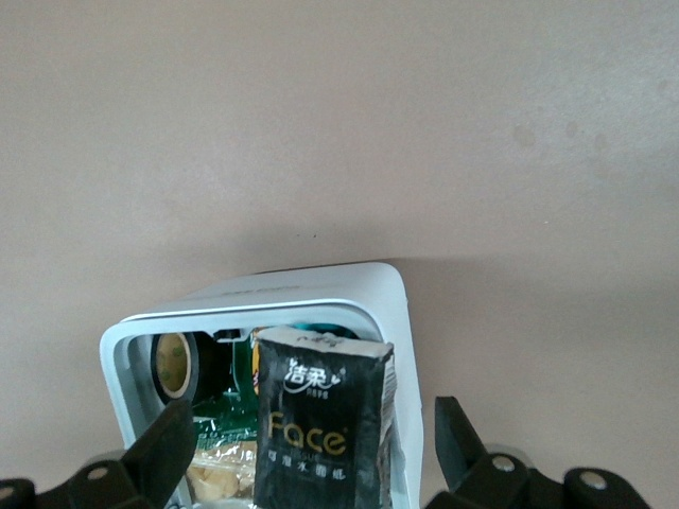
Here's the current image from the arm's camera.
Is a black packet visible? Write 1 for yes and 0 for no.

1

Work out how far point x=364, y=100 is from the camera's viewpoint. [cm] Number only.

26.9

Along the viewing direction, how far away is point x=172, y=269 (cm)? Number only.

33.1

